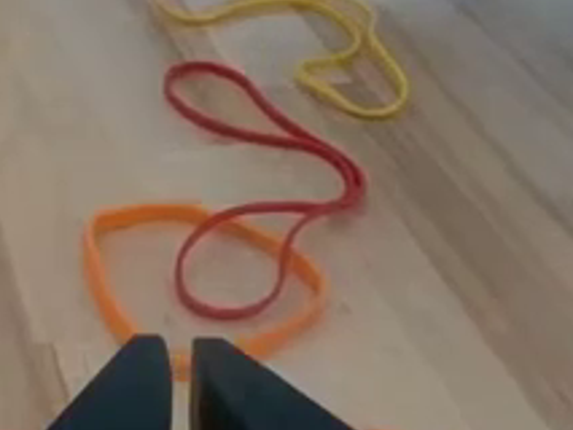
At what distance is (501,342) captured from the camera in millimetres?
235

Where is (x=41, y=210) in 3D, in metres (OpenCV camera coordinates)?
(-0.067, -0.001, 0.233)

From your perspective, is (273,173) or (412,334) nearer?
(412,334)

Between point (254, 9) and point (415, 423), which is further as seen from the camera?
point (254, 9)

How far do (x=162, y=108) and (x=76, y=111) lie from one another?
0.092 ft

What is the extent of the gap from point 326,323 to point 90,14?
159 millimetres

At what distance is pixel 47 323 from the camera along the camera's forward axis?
0.204 metres

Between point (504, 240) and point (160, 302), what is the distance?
106mm

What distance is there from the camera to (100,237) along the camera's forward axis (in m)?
0.231

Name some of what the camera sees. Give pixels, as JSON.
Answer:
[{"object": "red band", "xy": [351, 184]}, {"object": "orange band", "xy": [143, 270]}]

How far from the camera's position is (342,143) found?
0.941 ft

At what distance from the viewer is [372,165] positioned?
0.922 feet

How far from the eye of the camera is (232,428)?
0.080 metres

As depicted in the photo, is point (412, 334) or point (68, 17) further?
point (68, 17)

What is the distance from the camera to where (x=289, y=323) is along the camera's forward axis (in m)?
0.221

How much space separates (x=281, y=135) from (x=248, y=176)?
25mm

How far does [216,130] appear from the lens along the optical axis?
0.278m

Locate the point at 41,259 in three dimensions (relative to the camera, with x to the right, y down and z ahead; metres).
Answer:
(-0.064, 0.012, 0.220)
